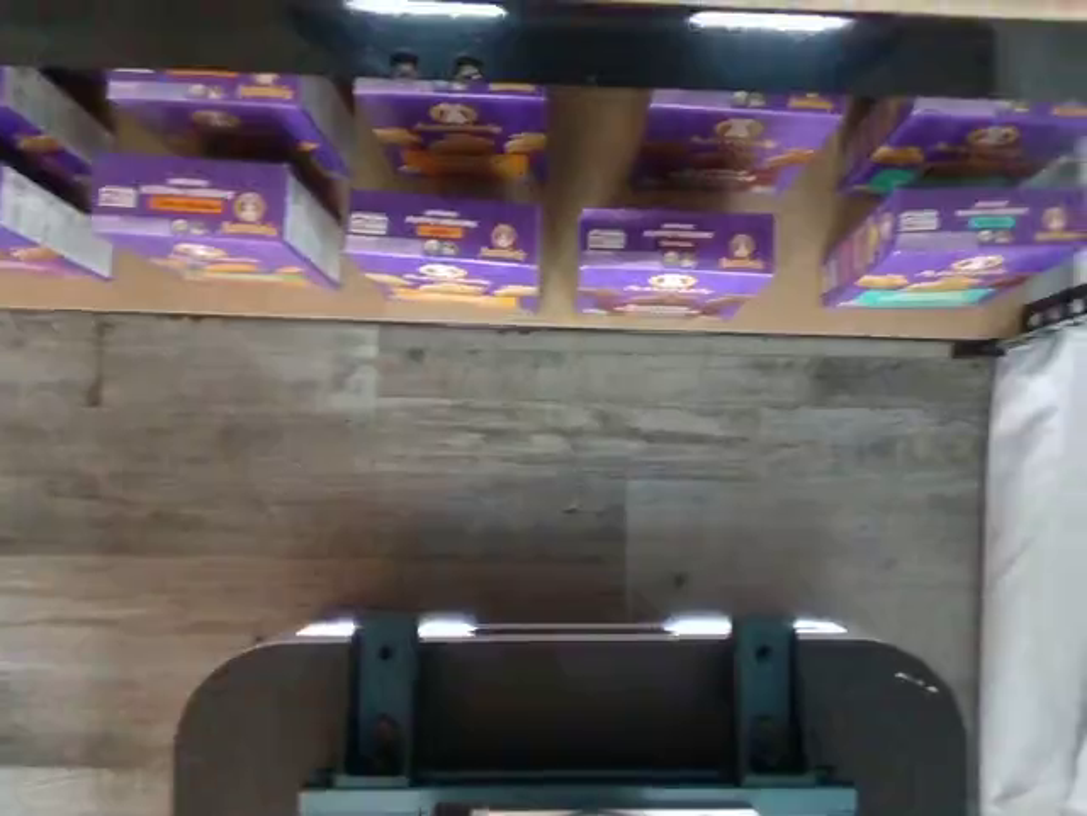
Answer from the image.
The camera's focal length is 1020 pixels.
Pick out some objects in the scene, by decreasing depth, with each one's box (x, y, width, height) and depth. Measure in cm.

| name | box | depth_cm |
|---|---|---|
| white fabric sheet | [980, 326, 107, 490] | 94.1 |
| purple snack box | [355, 78, 192, 102] | 80.7 |
| purple snack box | [0, 66, 112, 119] | 79.6 |
| purple snack box | [634, 90, 210, 102] | 79.6 |
| purple snack box | [841, 97, 246, 97] | 79.4 |
| purple snack box | [0, 167, 112, 112] | 79.2 |
| purple snack box | [107, 70, 248, 107] | 76.9 |
| purple snack box | [822, 189, 265, 119] | 73.4 |
| purple snack box | [577, 209, 197, 109] | 73.2 |
| purple snack box | [345, 190, 193, 119] | 73.1 |
| purple snack box | [92, 155, 251, 131] | 73.0 |

